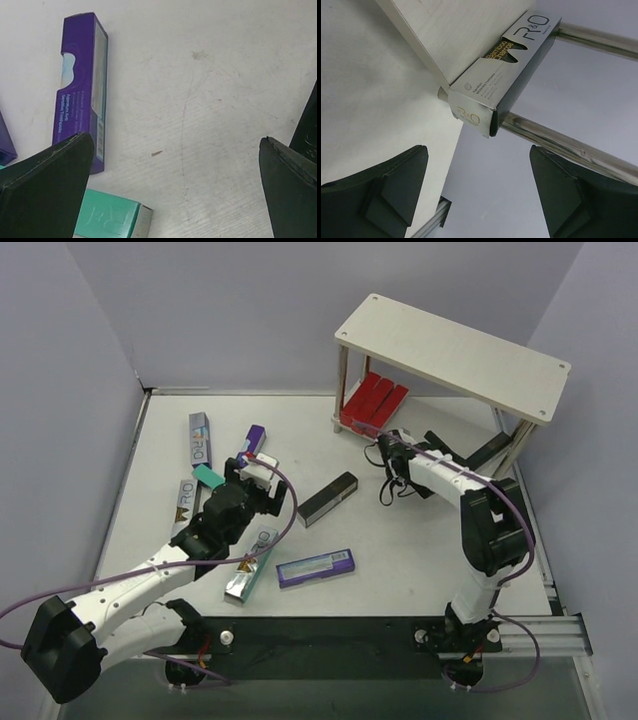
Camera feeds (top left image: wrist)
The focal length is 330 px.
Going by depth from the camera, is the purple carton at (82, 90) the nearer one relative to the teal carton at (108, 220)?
nope
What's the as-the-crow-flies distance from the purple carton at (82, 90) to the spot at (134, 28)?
Best guess: 13.2 centimeters.
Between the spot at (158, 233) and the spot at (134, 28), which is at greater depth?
It would be the spot at (134, 28).
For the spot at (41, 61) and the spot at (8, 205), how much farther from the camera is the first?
Around 36.9 centimeters, I think.
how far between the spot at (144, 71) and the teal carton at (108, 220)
18.7 centimeters
